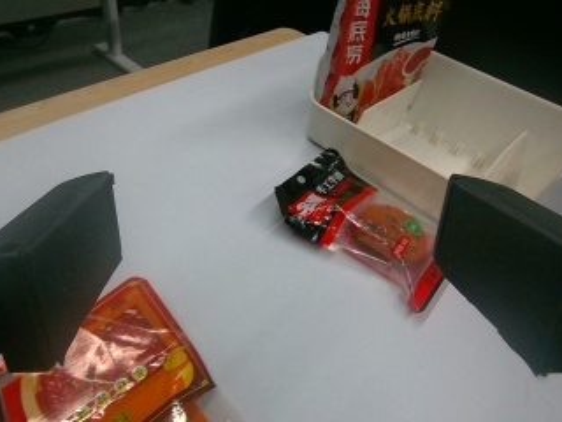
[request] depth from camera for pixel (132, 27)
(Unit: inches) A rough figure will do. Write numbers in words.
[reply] eighty-two inches
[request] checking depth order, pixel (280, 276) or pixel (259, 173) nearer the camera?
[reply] pixel (280, 276)
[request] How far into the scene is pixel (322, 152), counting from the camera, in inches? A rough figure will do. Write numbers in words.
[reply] fifteen inches
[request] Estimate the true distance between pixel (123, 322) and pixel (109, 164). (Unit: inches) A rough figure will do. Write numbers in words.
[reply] seven inches
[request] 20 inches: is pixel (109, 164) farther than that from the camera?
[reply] no
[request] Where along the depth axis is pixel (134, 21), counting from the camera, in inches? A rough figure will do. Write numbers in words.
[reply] eighty-four inches
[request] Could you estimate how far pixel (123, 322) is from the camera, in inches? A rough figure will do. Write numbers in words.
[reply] nine inches
